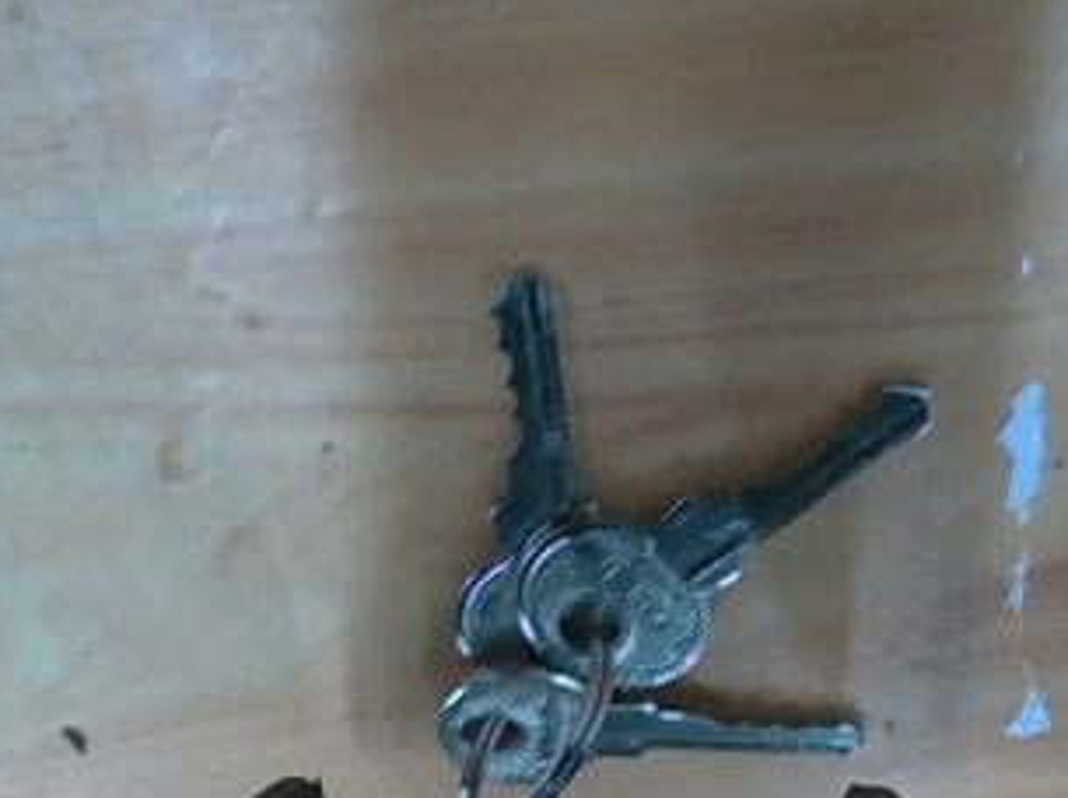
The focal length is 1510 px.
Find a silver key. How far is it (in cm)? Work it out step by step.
Location: (716, 530)
Opposite edges: (674, 566), (906, 385)
Size in pixels = √((906 − 674)² + (566 − 385)²) = 294 px
Actual size ≈ 2.7 cm
Distance from the camera = focal length × actual size / size in pixels = 1510 × 2.7 / 294 = 13.9 cm
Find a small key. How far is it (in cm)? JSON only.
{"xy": [519, 705], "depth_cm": 15.4}
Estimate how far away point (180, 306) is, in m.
0.130
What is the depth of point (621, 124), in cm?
12.0
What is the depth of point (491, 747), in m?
0.157
